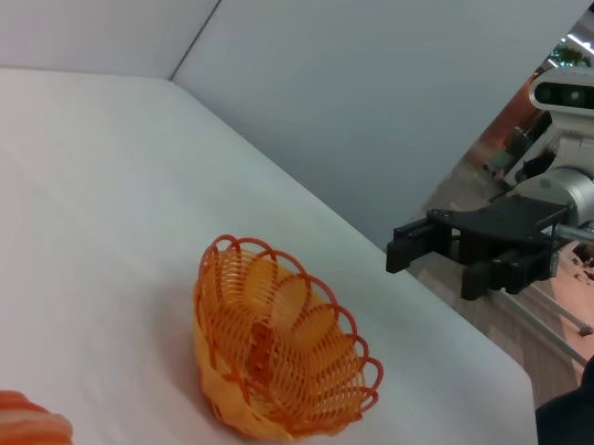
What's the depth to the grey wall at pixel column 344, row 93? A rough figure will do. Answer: Estimated at 0.82 m.
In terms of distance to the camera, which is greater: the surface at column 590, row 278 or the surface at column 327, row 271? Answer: I think the surface at column 590, row 278.
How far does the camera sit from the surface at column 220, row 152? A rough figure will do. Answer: Its depth is about 0.75 m.
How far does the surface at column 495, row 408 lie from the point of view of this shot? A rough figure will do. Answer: 0.65 m.
